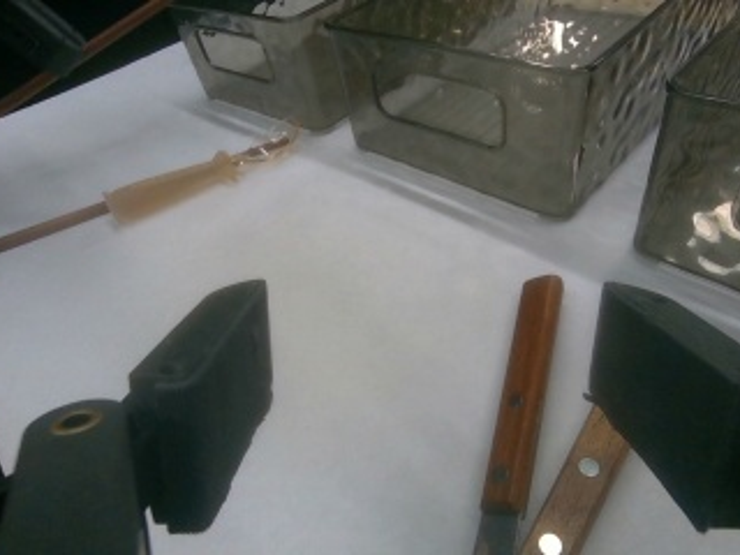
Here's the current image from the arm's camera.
Estimate depth: the spot at [720, 364]. Answer in a sentence.
The camera is separated from the spot at [720, 364] by 6.6 cm.

What's the depth of the spot at [10, 123] in this frame? Answer in a sentence.
From where the picture was taken, the spot at [10, 123] is about 44.8 cm away.

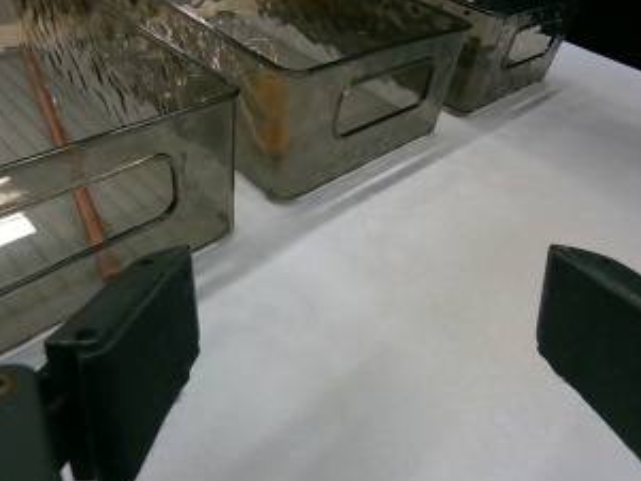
Estimate depth: the spot at [318, 465]. Answer in a sentence.
The camera is separated from the spot at [318, 465] by 15.9 cm.

What's the depth of the spot at [226, 384] in this frame? Answer in a sentence.
From where the picture was taken, the spot at [226, 384] is about 17.7 cm away.

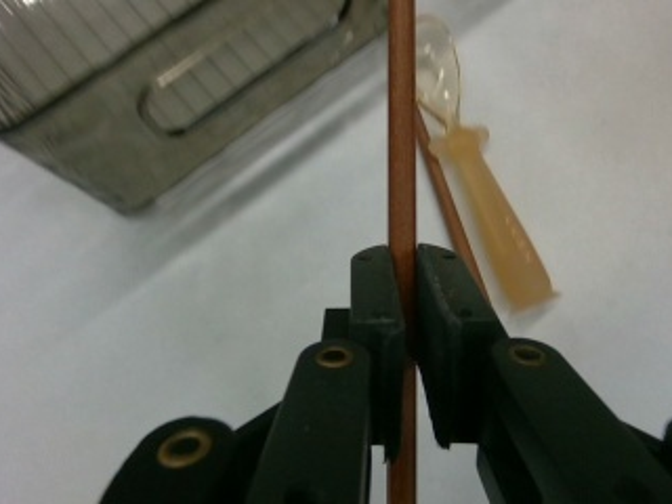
Estimate depth: the spot at [72, 435]. Answer in a sentence.
The camera is separated from the spot at [72, 435] by 17.2 cm.

What's the depth of the spot at [143, 200] in this frame? Answer in a sentence.
From where the picture was taken, the spot at [143, 200] is about 18.4 cm away.

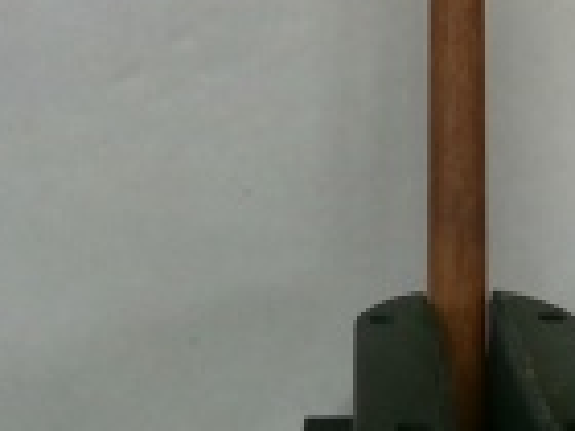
Estimate depth: the spot at [552, 178]. Answer in a sentence.
The camera is separated from the spot at [552, 178] by 12.1 cm.

What's the depth of the spot at [264, 330] in this frame? Answer in a sentence.
From where the picture was taken, the spot at [264, 330] is about 12.3 cm away.

